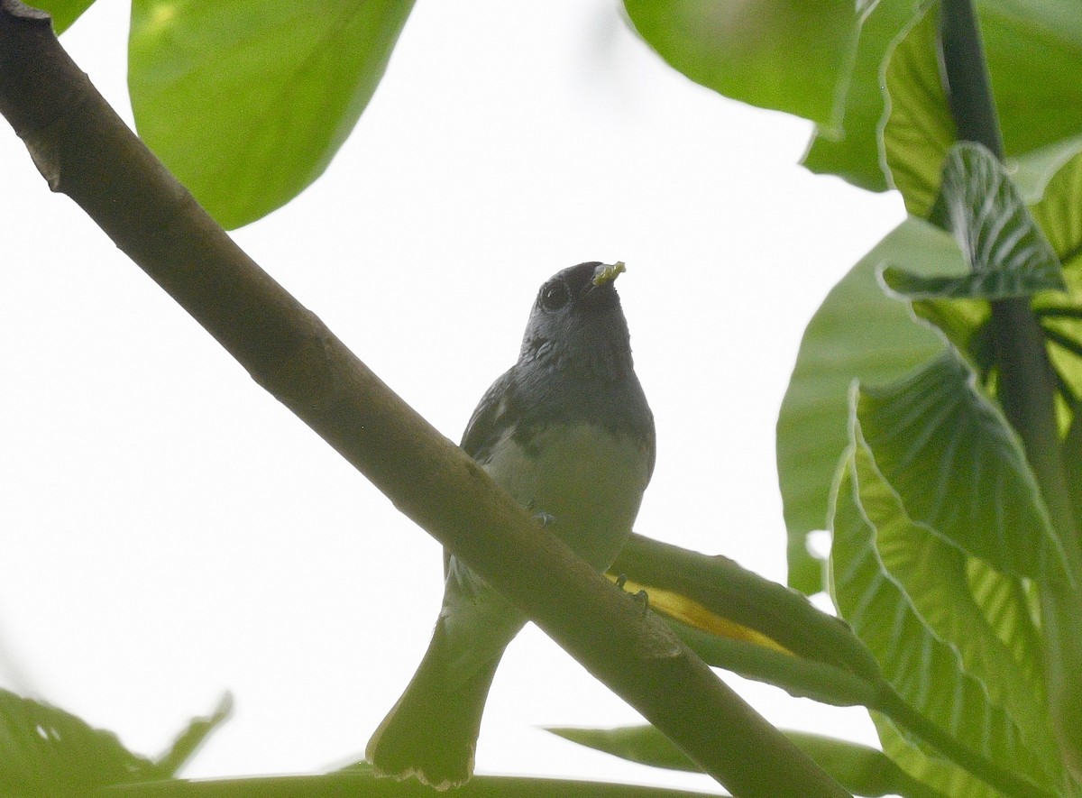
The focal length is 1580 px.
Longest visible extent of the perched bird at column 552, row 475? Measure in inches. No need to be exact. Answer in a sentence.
The estimated length of the perched bird at column 552, row 475 is 5 in.

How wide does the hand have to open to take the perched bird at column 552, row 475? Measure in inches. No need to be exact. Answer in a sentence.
Side to side, the width of the perched bird at column 552, row 475 is about 2 in.

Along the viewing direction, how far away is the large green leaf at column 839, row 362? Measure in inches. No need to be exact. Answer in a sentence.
The estimated depth of the large green leaf at column 839, row 362 from the camera is 14 in.

